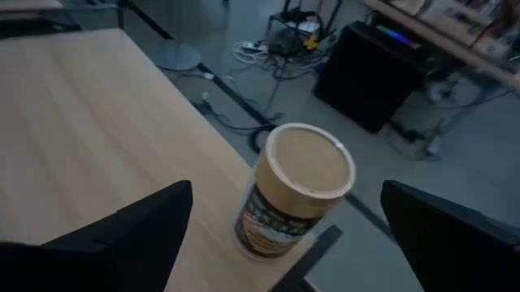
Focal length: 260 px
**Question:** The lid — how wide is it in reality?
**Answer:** 5.7 centimeters

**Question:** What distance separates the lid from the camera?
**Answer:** 16.1 centimeters

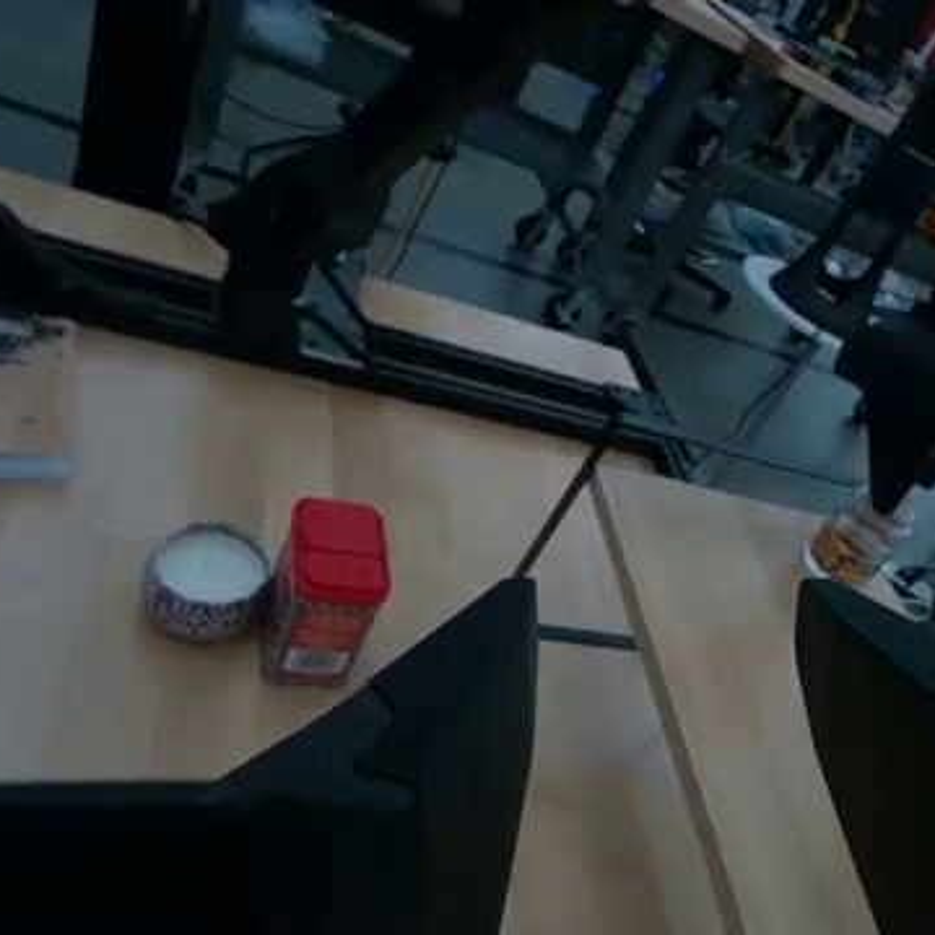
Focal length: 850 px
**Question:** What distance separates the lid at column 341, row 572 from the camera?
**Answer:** 41.3 centimeters

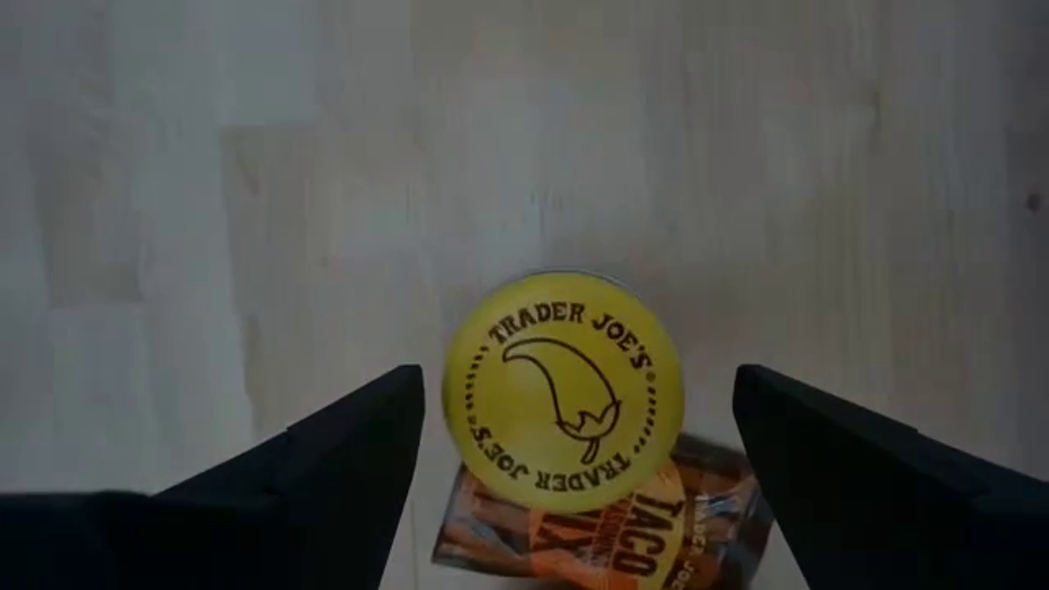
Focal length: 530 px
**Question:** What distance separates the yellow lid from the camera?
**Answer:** 10.3 centimeters

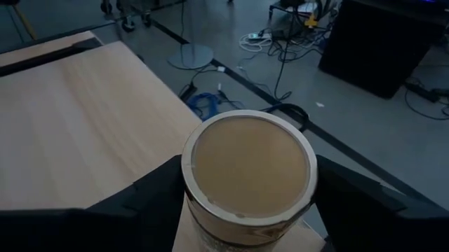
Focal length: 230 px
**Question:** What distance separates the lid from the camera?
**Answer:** 10.0 centimeters

